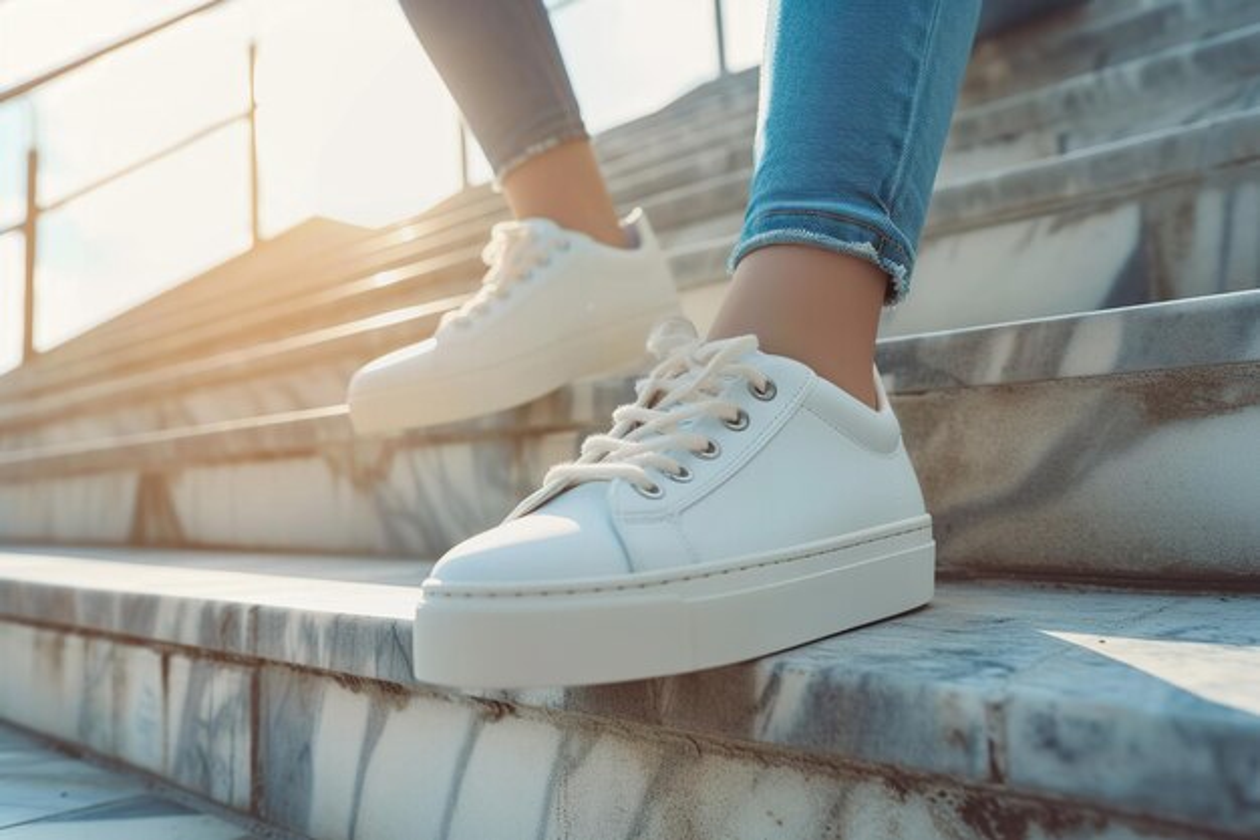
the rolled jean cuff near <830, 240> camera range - 74.0 centimetres.
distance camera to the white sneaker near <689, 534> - 69.0 centimetres.
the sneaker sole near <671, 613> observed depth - 66.2 centimetres.
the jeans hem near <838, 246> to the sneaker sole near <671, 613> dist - 21.6 centimetres.
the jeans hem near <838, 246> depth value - 74.0 centimetres.
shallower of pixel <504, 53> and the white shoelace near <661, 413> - The white shoelace near <661, 413>.
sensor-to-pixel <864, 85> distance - 74.1 centimetres.
